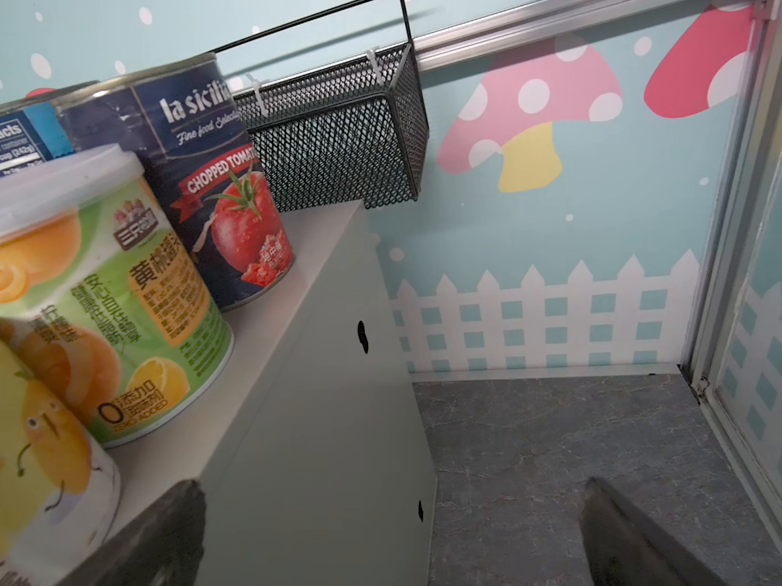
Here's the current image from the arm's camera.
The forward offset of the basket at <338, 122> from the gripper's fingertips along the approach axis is 0.246 meters.
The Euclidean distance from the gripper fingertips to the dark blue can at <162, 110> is 0.169 meters.
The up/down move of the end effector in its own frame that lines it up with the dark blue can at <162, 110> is 0.077 meters up.
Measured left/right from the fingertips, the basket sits 0.036 meters to the left.
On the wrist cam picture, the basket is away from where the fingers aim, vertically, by 0.061 meters up.
